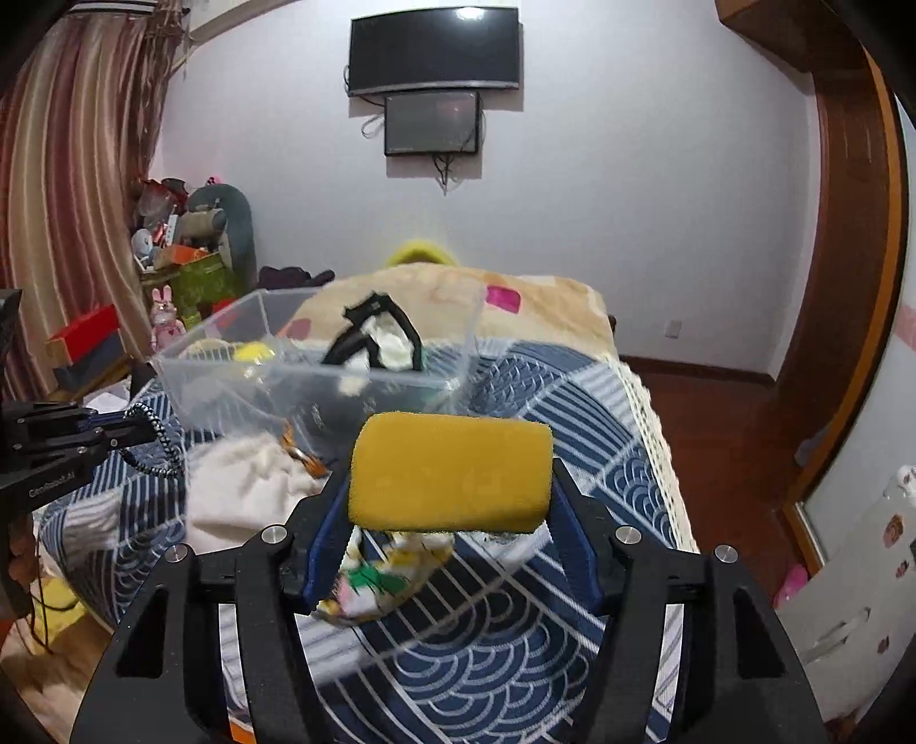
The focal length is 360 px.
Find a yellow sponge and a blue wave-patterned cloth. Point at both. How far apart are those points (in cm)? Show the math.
Yellow sponge: pixel (424, 471), depth ≈ 10.1 cm
Blue wave-patterned cloth: pixel (488, 657), depth ≈ 11.8 cm
Offset in the image plane ≈ 9.7 cm
Depth offset = 11.8 − 10.1 = 1.7 cm
Total distance = √(offset in the image plane² + depth offset²) = √(9.7² + 1.7²) = 9.8 cm
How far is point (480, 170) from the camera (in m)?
1.31
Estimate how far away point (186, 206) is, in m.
1.38
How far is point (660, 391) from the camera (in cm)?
152.9
